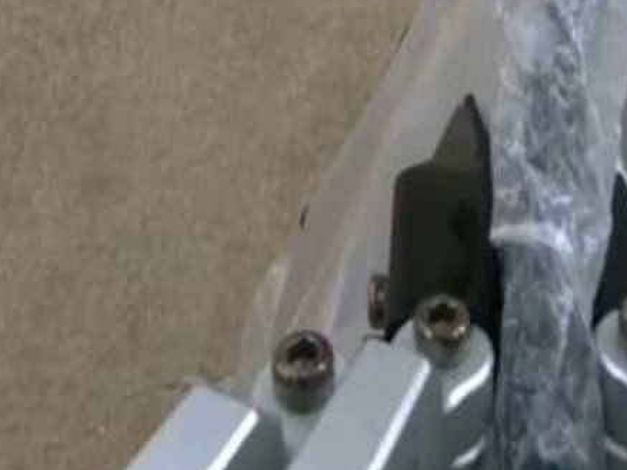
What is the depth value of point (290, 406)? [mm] 93
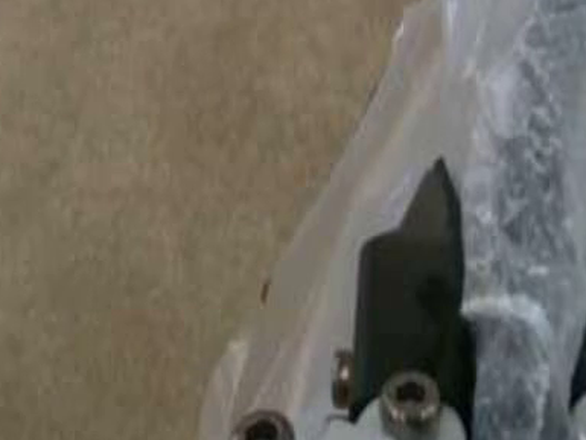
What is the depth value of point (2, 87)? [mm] 589
